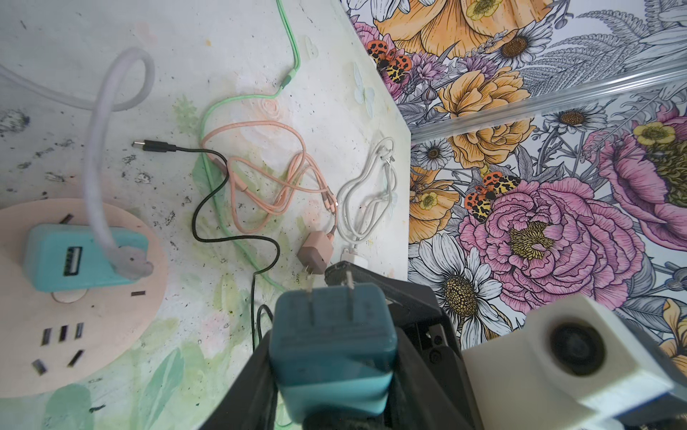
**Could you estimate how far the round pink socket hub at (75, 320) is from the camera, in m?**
The depth is 0.141 meters.

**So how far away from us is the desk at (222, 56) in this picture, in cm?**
I'd estimate 26.6 centimeters.

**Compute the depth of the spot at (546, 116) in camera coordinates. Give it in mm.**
Its depth is about 697 millimeters.

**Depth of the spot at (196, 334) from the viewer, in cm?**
About 22.2 centimeters from the camera.

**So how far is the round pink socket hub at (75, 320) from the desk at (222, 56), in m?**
Estimated: 0.252 meters.

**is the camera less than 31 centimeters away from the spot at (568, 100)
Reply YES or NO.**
NO.

